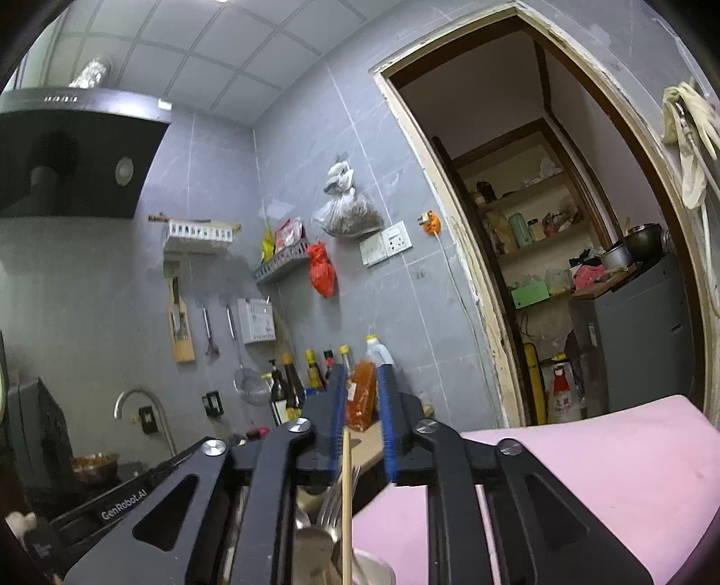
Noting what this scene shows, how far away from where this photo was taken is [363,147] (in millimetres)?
874

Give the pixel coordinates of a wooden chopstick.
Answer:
(346, 500)

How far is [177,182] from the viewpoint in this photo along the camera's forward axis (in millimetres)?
881

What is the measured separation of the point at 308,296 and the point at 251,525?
40.07 inches

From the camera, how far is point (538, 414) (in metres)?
1.29

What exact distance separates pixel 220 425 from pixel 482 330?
848 mm

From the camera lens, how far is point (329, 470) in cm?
6.5

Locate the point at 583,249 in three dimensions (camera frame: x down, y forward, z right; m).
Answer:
(-0.349, 1.413, 1.560)

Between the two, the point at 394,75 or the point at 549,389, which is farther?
the point at 549,389

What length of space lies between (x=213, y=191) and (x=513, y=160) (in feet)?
6.62

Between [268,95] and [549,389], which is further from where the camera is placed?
[549,389]

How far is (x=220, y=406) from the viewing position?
0.75 meters

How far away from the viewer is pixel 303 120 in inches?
41.83

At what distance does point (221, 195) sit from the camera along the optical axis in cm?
105.1

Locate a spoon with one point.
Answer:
(312, 544)

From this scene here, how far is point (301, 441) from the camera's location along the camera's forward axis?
0.07 m

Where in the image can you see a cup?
(373, 569)

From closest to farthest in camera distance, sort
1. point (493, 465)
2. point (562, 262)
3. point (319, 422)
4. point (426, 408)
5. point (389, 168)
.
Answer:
point (493, 465), point (319, 422), point (426, 408), point (389, 168), point (562, 262)

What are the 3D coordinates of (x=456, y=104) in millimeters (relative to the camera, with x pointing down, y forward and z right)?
(-1263, 1367, 638)

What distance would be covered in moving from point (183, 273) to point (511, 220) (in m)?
1.99
